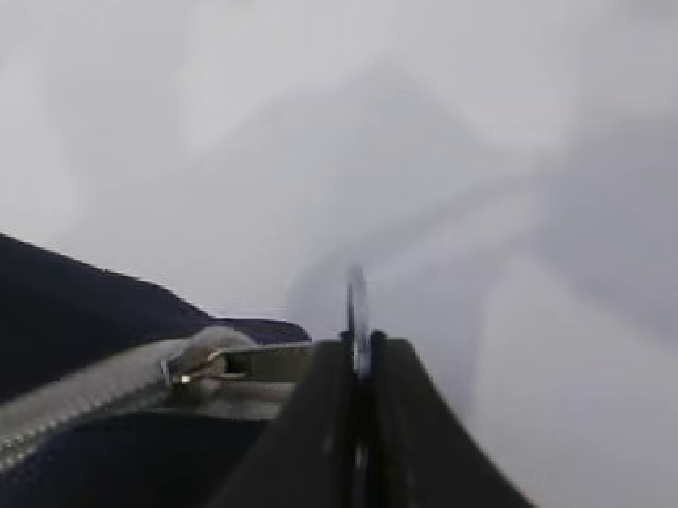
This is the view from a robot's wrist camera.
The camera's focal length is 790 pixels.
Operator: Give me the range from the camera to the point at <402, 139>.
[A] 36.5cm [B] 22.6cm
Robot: [A]
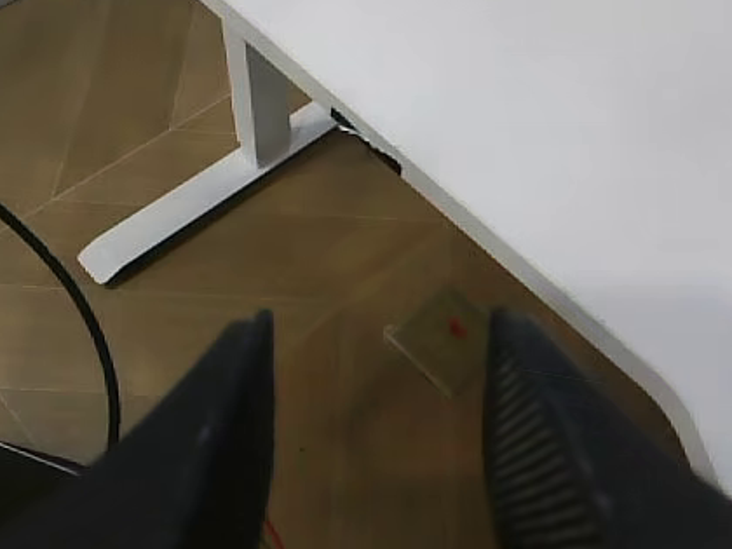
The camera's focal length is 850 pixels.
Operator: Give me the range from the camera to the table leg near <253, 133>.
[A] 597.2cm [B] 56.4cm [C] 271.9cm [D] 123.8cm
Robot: [D]
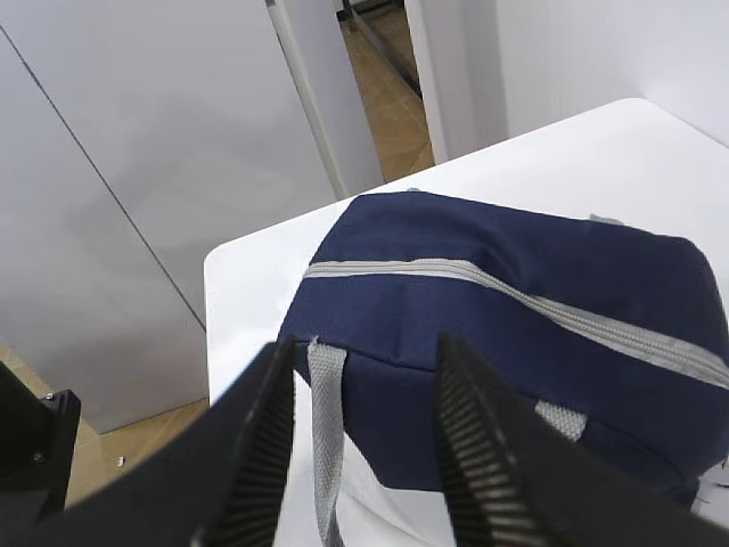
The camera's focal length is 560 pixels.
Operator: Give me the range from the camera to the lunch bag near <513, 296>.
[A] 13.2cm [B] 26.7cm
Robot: [B]
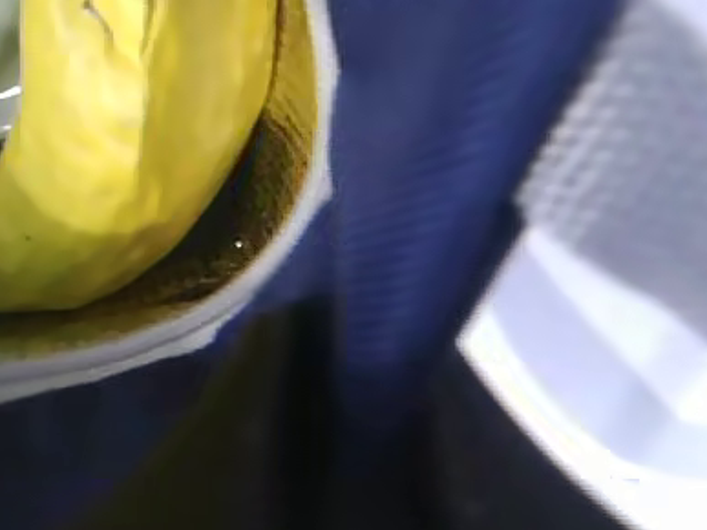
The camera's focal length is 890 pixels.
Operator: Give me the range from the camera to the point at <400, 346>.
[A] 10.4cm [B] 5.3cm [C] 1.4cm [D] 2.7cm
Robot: [A]
